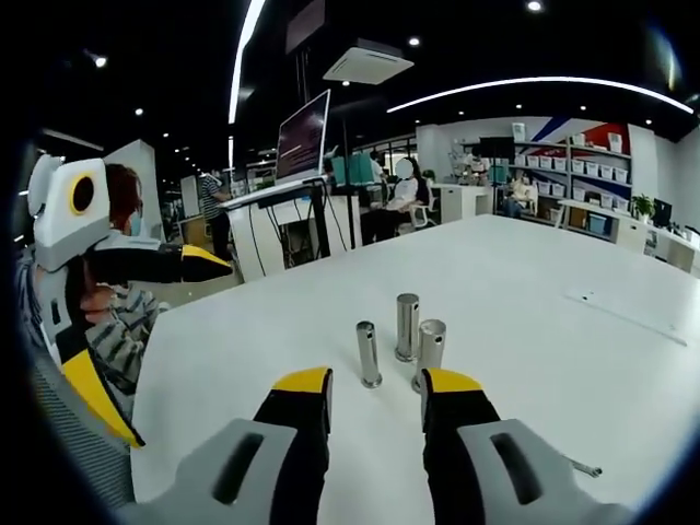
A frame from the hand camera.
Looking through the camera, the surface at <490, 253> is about 1.5 feet away.
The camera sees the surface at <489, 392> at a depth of 0.5 feet.
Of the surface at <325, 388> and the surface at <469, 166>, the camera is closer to the surface at <325, 388>.
